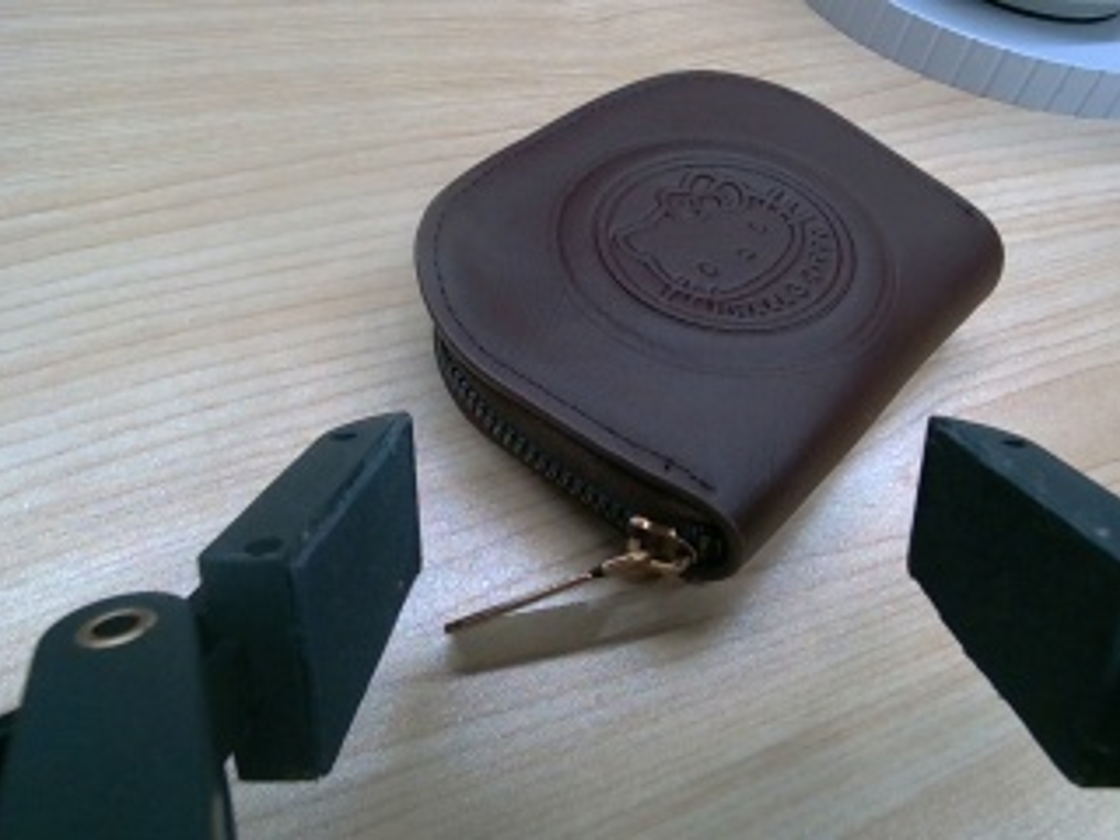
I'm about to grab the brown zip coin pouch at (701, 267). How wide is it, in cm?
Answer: approx. 8.6 centimeters
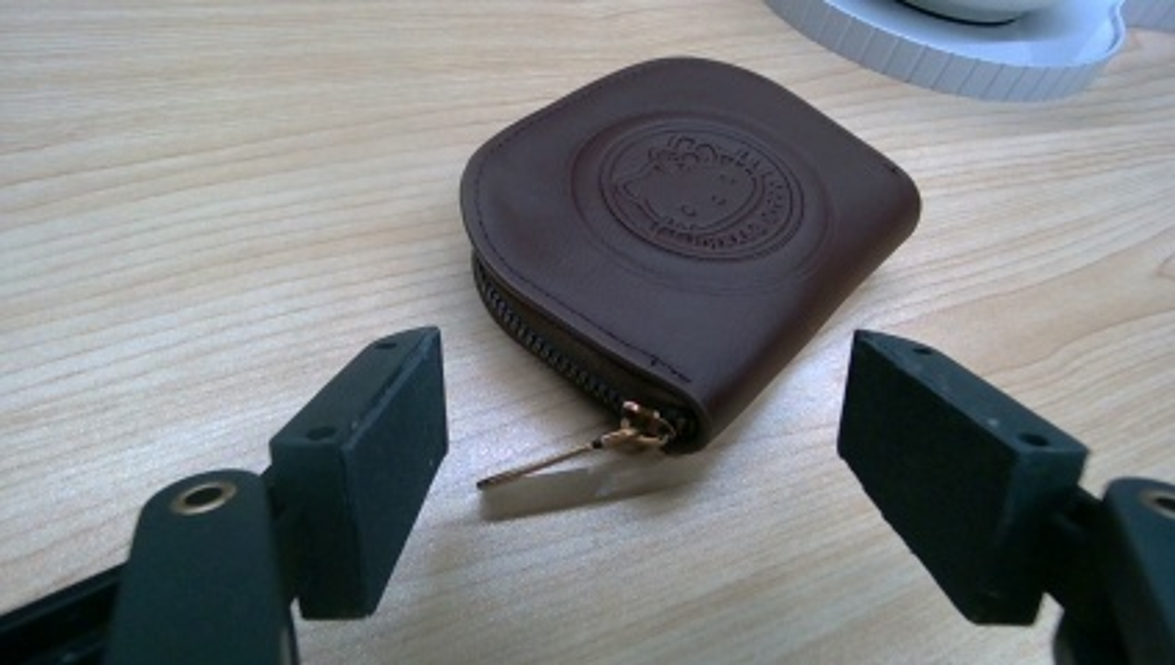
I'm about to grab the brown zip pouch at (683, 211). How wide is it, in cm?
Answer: approx. 8.7 centimeters
